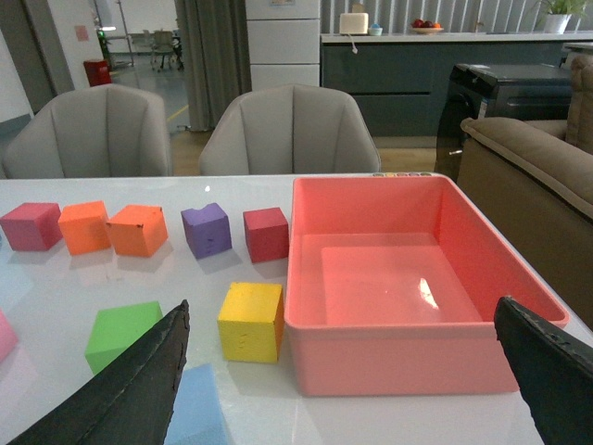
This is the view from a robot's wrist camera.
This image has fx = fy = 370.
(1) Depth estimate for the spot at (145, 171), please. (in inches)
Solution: 40.8 in
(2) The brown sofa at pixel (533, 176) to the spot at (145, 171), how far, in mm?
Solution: 1264 mm
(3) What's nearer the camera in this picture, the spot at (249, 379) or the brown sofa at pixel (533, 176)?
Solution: The spot at (249, 379)
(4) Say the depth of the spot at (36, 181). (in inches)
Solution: 34.9 in
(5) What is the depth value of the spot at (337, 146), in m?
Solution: 1.030 m
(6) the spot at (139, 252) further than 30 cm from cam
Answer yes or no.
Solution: Yes
